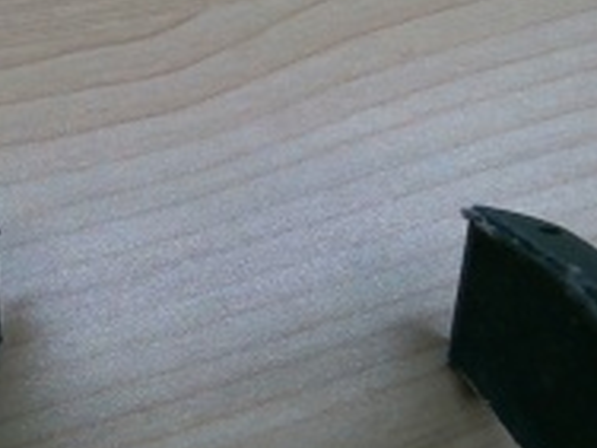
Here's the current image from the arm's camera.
hey which is further back, point column 36, row 420 or point column 519, row 46 Point column 519, row 46.
Point column 322, row 42 and point column 188, row 366: which of them is farther from the lens? Point column 322, row 42.
Say the depth of point column 404, row 163. Approx. 13.2 cm.
If I'm looking through this camera, how far away is point column 458, row 33? Approx. 14.9 cm.
camera to point column 84, row 61 distance pls Approx. 12.9 cm.
Find the distance between point column 188, row 366 and point column 458, row 33. Approx. 9.0 cm.
I'm wondering how far point column 36, row 420 is from point column 404, row 163. Approx. 7.8 cm.
